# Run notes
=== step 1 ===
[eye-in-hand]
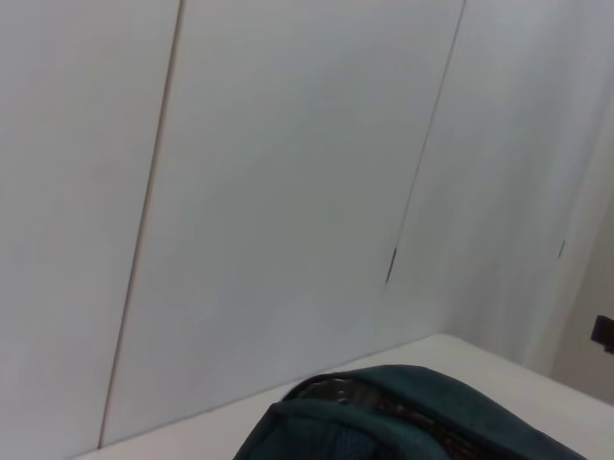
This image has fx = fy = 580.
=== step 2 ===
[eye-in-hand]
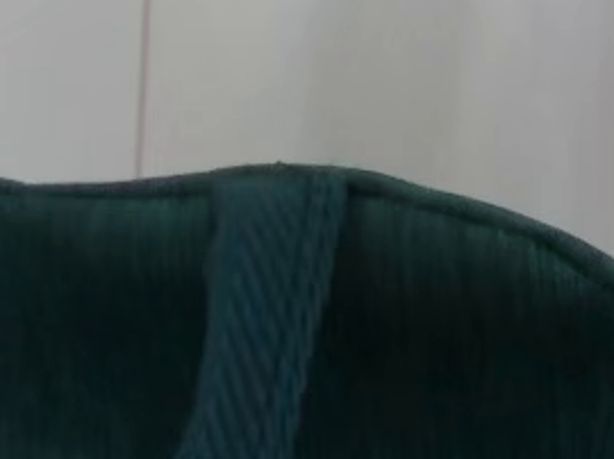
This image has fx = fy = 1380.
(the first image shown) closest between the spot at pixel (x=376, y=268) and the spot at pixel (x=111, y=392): spot at pixel (x=111, y=392)
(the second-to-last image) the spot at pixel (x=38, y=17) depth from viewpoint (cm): 31
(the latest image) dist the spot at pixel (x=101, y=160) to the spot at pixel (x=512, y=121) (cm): 49
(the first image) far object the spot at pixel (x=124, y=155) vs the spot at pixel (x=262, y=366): spot at pixel (x=262, y=366)
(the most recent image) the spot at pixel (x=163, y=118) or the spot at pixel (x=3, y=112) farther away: spot at pixel (x=163, y=118)
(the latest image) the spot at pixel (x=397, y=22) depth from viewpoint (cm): 89
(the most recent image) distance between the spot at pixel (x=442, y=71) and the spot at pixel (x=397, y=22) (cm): 7
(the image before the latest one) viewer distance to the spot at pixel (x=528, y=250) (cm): 108
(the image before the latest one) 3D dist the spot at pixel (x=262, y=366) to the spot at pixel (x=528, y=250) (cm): 69
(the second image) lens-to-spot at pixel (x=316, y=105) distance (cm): 81
